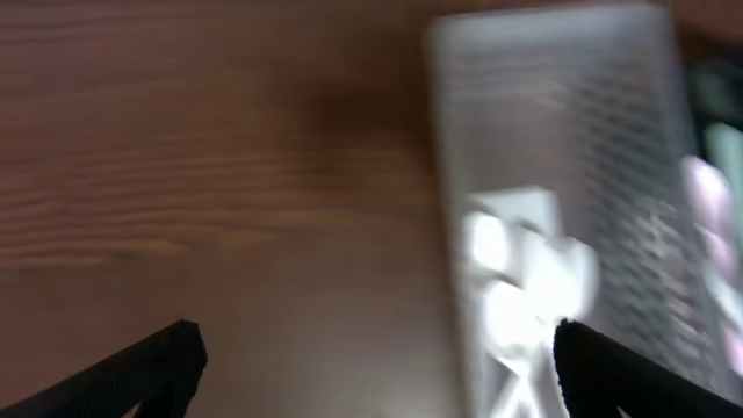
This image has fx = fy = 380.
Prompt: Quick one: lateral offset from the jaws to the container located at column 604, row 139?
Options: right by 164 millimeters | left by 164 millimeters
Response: right by 164 millimeters

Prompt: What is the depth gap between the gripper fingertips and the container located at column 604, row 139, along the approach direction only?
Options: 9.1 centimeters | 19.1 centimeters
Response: 19.1 centimeters

